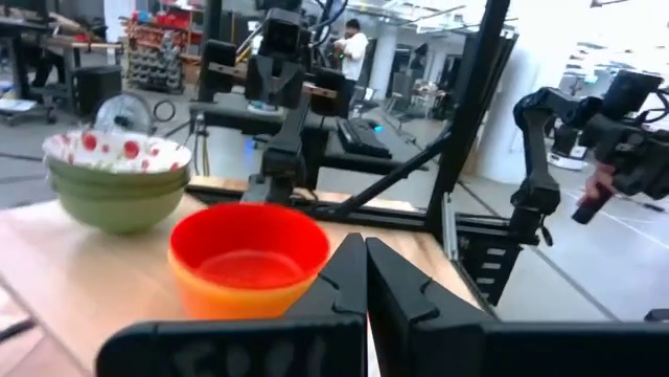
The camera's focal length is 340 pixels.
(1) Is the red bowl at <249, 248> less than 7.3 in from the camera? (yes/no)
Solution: no
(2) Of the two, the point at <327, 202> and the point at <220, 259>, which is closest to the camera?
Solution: the point at <220, 259>
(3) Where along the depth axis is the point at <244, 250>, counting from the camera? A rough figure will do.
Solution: 13 in
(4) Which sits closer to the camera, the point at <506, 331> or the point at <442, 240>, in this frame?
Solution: the point at <506, 331>
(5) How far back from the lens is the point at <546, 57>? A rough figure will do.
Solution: 148 in
